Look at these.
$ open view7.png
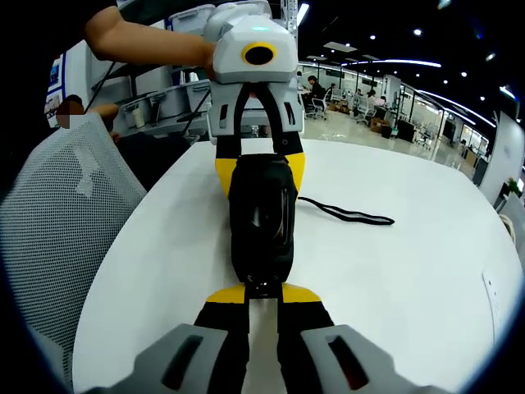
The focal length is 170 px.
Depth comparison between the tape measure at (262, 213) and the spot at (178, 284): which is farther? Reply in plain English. The spot at (178, 284) is more distant.
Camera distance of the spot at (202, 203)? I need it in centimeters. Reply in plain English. That's 22.7 cm.
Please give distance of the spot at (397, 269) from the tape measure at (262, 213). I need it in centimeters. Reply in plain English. Looks like 16.3 cm.
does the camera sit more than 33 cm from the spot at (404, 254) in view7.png No
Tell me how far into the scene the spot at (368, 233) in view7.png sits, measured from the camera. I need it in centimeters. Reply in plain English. Estimated at 18.2 cm.
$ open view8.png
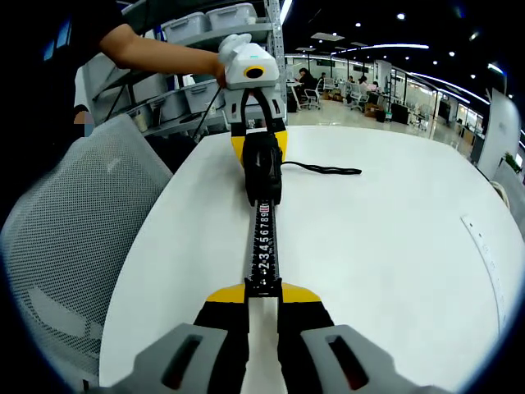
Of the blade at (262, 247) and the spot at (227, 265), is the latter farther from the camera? Yes
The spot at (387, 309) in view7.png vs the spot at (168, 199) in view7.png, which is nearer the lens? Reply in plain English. the spot at (387, 309) in view7.png
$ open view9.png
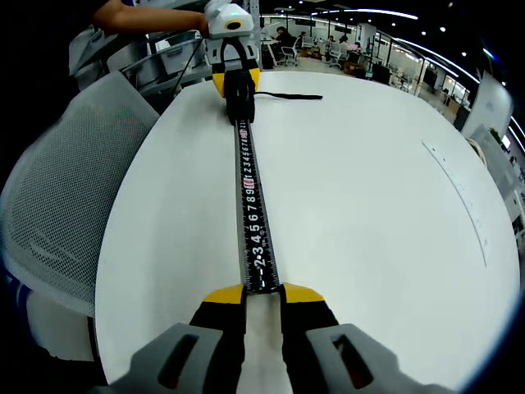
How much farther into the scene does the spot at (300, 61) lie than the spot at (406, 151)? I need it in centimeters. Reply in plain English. Around 352.2 cm deeper.
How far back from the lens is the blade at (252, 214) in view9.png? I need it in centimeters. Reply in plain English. It's about 15.2 cm away.
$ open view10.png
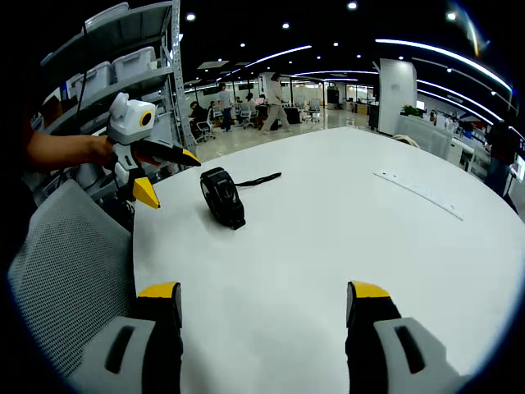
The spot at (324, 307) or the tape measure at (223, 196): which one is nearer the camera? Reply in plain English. Pretty sure it's the spot at (324, 307).
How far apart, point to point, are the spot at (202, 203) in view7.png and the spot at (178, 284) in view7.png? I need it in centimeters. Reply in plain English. Around 12.0 cm, point to point.
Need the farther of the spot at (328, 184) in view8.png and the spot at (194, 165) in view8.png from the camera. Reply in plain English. The farther one is the spot at (194, 165) in view8.png.
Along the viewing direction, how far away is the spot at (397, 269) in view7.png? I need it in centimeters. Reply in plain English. Approximately 13.8 cm.
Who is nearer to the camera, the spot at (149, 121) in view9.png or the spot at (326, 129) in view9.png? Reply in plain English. Looks like the spot at (326, 129) in view9.png.
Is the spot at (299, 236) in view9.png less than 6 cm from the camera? No
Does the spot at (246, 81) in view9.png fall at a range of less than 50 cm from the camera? Yes
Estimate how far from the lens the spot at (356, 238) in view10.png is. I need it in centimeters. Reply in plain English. Somewhere near 23.4 cm.
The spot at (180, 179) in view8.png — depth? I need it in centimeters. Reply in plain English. Looks like 32.1 cm.
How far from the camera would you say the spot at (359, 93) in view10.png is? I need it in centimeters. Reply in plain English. Around 470.3 cm.
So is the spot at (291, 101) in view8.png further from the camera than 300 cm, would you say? Yes
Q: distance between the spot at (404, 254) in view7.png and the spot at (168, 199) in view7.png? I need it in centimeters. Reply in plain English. About 33.2 cm apart.
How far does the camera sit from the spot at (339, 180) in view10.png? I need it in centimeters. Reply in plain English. The camera is 38.2 cm from the spot at (339, 180) in view10.png.
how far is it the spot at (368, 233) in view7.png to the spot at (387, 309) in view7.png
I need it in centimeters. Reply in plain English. Around 9.7 cm, point to point.
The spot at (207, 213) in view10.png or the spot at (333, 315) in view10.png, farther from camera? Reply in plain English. the spot at (207, 213) in view10.png
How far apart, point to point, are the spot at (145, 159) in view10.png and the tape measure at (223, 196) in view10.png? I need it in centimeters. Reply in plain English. 18.2 cm
